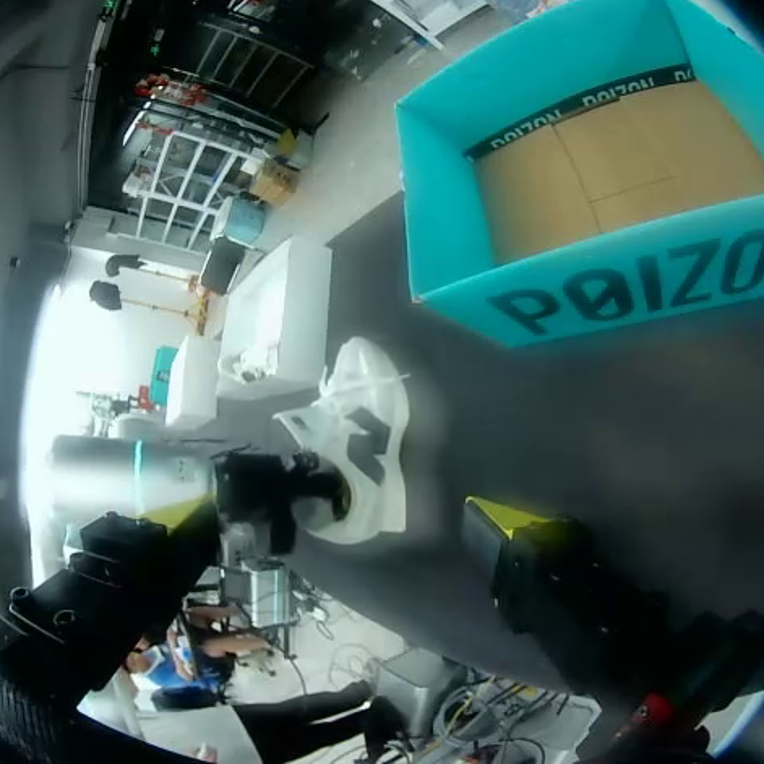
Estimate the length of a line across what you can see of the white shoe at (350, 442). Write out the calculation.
Real size ≈ 23.0 cm
Endpoints: (333, 371), (373, 536)
Size in pixels = √((373 − 333)² + (536 − 371)²) = 170 px
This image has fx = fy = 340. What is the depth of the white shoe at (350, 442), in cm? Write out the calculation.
Depth = focal length × real size / size in pixels = 340 × 23.0 / 170 = 46.0 cm
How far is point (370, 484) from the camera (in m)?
0.42
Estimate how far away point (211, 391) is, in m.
1.22
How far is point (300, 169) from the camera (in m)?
2.99
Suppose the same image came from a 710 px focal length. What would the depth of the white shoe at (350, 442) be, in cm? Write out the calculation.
Depth = focal length × real size / size in pixels = 710 × 23.0 / 170 = 96.1 cm
